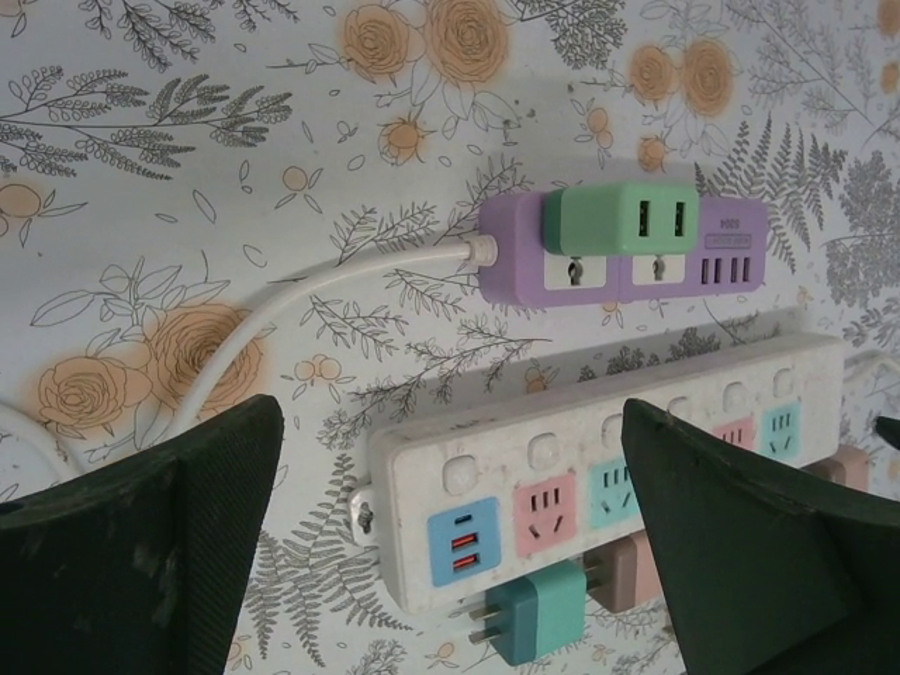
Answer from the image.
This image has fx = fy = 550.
In millimetres, what are the coordinates of the teal adapter in a camera-aligned frame (x right, y down, z forward) whose origin is the gripper's fingertip point? (41, 118, 115)
What are the components, in millimetres, of the vector that starts at the fingertips and ends at the green plug? Use camera axes x right, y down, z forward. (59, -59, 40)
